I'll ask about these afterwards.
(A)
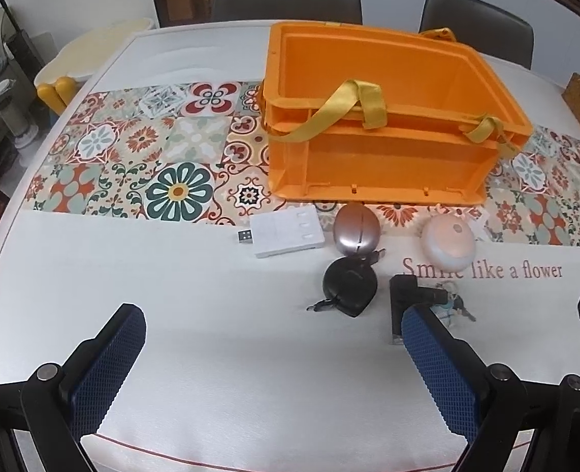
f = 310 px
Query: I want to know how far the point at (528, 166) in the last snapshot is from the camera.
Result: Its depth is about 42.5 cm.
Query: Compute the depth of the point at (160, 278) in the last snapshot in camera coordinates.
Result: Depth: 32.2 cm.
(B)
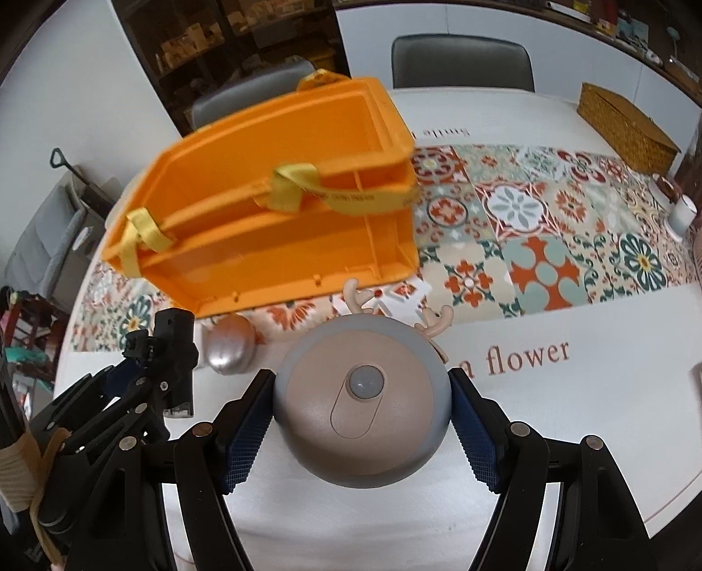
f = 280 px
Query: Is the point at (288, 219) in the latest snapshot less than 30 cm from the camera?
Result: Yep
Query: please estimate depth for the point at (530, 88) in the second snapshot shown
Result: I'd estimate 49.0 cm.
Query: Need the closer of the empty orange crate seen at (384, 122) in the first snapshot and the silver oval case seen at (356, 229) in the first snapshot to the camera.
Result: That's the empty orange crate.
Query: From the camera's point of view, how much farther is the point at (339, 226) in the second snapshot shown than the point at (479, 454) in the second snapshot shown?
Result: Approximately 15.1 cm.
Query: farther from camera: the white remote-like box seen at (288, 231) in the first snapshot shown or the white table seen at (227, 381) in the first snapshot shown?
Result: That's the white remote-like box.
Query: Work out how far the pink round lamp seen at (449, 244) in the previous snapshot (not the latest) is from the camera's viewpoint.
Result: Estimated at 31.4 cm.
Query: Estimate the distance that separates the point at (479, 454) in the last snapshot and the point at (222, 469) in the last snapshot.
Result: Just about 7.9 cm.
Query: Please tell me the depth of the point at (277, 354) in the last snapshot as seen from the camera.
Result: Around 26.6 cm.
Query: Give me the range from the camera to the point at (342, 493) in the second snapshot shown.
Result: Somewhere near 18.7 cm.
